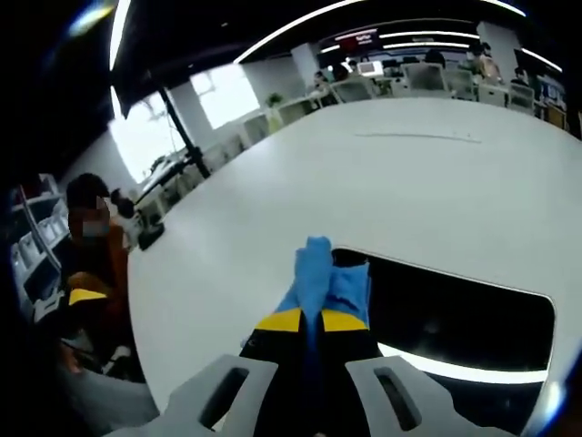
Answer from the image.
The blue cleaning cloth at (325, 278) vs the big white table at (410, 182), which is nearer the lens?
a. the blue cleaning cloth
b. the big white table

a. the blue cleaning cloth

Range to the surface at (369, 96)?
a. 250.1 cm
b. 150.3 cm

b. 150.3 cm

From the camera's viewpoint, is the tripod at (190, 146) closer in than the surface at (356, 279)?
a. No
b. Yes

a. No

Next: the surface at (462, 220) or the surface at (369, 111), which is closer to the camera?
a. the surface at (462, 220)
b. the surface at (369, 111)

a. the surface at (462, 220)

